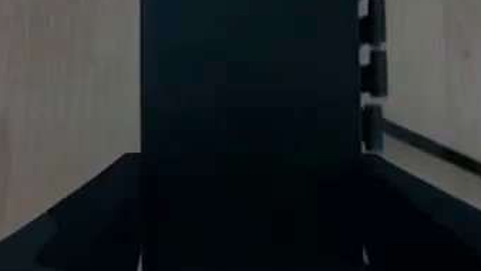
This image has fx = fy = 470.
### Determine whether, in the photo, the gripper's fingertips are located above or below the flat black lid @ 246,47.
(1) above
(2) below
(2) below

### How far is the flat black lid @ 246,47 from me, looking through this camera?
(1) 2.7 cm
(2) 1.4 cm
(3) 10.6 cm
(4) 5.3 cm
(3) 10.6 cm

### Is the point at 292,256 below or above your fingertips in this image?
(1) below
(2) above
(1) below

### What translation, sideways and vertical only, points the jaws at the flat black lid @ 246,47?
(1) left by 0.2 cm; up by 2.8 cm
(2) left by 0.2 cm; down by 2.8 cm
(1) left by 0.2 cm; up by 2.8 cm

